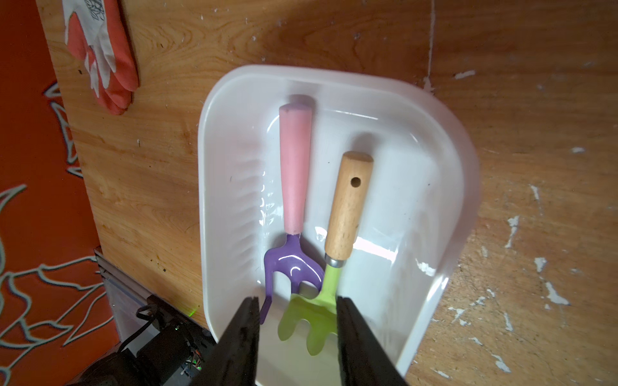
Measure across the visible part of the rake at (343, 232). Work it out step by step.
Physical span ~ 15.1 cm
Endpoints: (309, 323), (372, 158)
Span in pixels = sqrt((372 - 309)**2 + (323 - 158)**2) = 177 px
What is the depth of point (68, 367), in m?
0.51
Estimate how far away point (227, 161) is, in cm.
17.4
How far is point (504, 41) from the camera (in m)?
0.12
